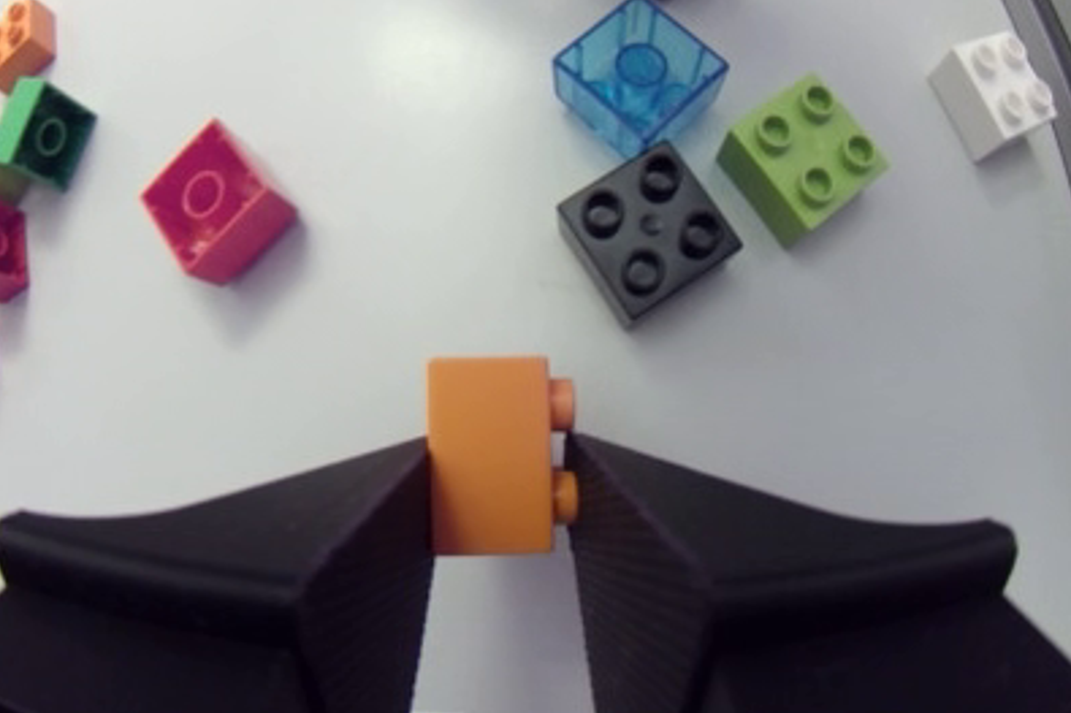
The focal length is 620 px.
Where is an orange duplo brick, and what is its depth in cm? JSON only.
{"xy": [492, 454], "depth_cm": 9.6}
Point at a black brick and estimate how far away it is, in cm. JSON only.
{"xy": [649, 231], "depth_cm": 13.4}
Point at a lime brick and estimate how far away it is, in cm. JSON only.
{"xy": [806, 142], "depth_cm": 13.5}
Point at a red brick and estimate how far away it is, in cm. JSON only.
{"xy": [218, 196], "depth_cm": 15.5}
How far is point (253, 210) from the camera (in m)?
0.146
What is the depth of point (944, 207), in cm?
14.5
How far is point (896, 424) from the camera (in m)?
0.135
